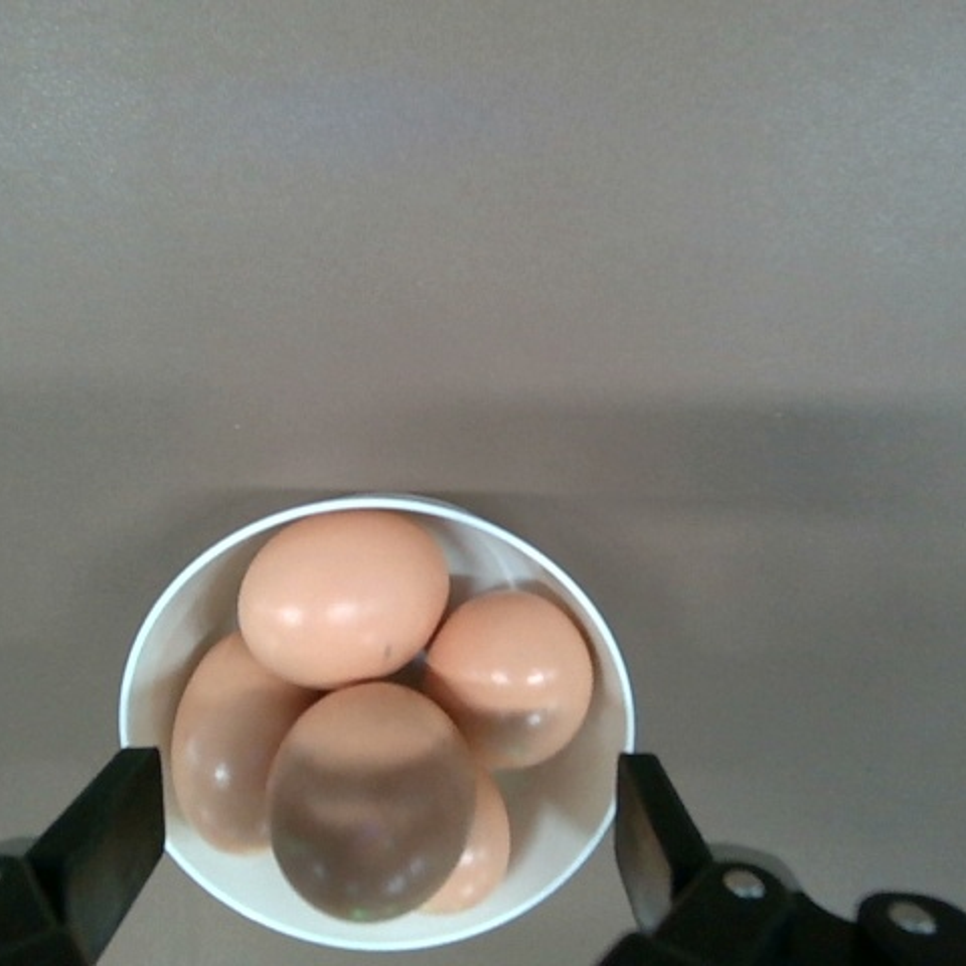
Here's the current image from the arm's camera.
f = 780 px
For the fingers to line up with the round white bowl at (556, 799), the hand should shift 3.9cm right.
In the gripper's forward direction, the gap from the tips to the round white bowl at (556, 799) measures 3.3cm.
